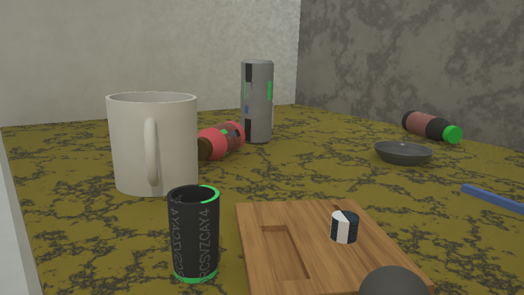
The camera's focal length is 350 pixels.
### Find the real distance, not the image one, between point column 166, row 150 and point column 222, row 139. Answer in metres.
0.13 m.

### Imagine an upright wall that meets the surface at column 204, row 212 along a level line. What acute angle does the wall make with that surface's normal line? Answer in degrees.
90°.

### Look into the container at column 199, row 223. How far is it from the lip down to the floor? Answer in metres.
0.05 m.

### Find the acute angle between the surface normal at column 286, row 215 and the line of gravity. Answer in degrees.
0°.

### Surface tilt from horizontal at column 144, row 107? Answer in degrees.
90°.

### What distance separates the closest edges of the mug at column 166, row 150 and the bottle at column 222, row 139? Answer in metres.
0.02 m.

